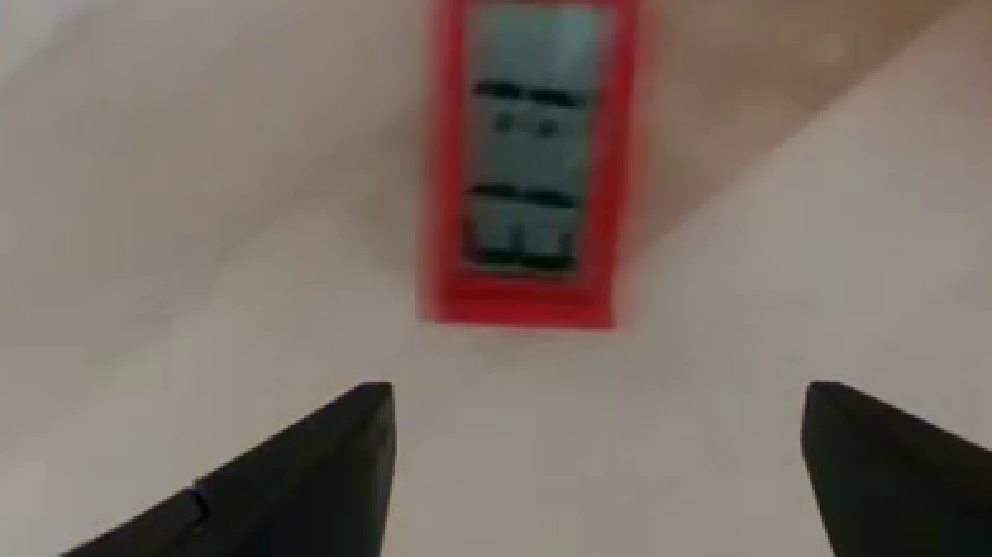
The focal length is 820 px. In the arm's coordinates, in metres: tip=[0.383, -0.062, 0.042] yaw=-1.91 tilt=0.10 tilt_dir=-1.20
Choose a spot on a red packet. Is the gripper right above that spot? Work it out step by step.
Red packet: at (537, 132)
Where the gripper would land: (577, 317)
Offset right in the picture ≈ -0.008 m
Offset up in the picture ≈ 0.033 m
Picture right, in the arm's axes = (cos(yaw), sin(yaw)) = (cos(-1.91), sin(-1.91)) = (-0.333, -0.943)
Picture up, in the arm's axes = (-sin(yaw), cos(yaw)) = (0.943, -0.333)
Move = offset right × picture right + offset up × picture up = -0.008 × (-0.333, -0.943) + 0.033 × (0.943, -0.333) = (0.034, -0.003) m
Target = tip + move = (0.383, -0.062) + (0.034, -0.003) = (0.417, -0.065) m
Distance to move = √(0.034² + (-0.003)²) = 0.034 m
Lined up (within 0.02 m)? 0.034 ≥ 0.02, so no
